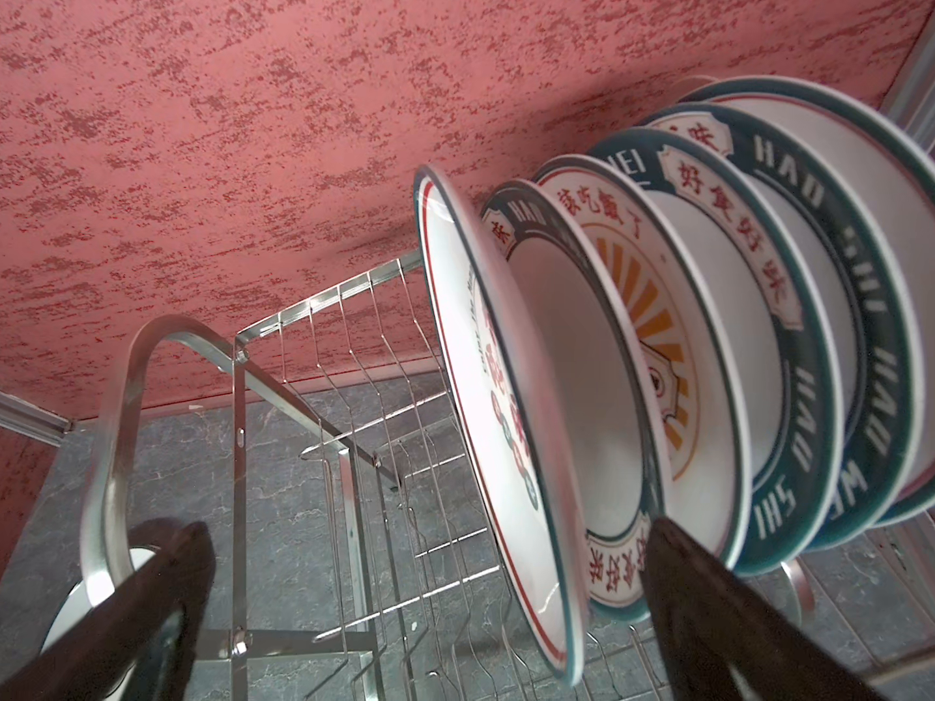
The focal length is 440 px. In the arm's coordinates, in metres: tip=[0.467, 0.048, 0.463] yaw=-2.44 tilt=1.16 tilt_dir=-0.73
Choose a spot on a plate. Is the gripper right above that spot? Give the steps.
Plate: pixel (487, 398)
Where the gripper would land: (562, 654)
Error right in the image ~ -0.004 m
Error up in the image ~ 0.102 m
Image right, in the arm's axes = (cos(yaw), sin(yaw)) = (cos(-2.44), sin(-2.44)) = (-0.764, -0.645)
Image up, in the arm's axes = (-sin(yaw), cos(yaw)) = (0.645, -0.764)
Move = error right * image right + error up * image up = -0.004 * (-0.764, -0.645) + 0.102 * (0.645, -0.764) = (0.069, -0.075) m
Goal = tip + move = (0.467, 0.048) + (0.069, -0.075) = (0.536, -0.027) m
Distance to move = sqrt(0.069**2 + (-0.075)**2) = 0.102 m
Lined up (within 0.02 m)? 0.102 >= 0.02, so no
